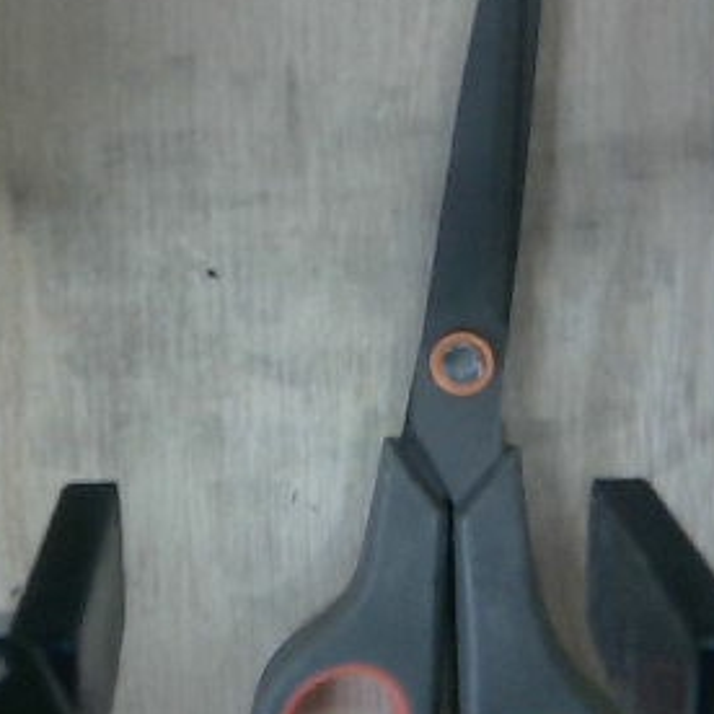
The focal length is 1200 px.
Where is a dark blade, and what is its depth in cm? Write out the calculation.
Location: (474, 267)
Opposite edges: (448, 177), (523, 184)
Size in the image = √((523 - 448)² + (184 - 177)²) = 75 px
Physical size ≈ 1.2 cm
Depth = focal length × physical size / size in the image = 1200 × 1.2 / 75 = 19.2 cm
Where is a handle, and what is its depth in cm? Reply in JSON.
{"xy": [384, 629], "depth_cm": 19.5}
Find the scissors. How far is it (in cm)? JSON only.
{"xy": [441, 614], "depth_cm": 19.4}
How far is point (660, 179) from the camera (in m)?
0.195
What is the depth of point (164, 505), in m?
0.209
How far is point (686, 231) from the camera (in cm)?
19.5
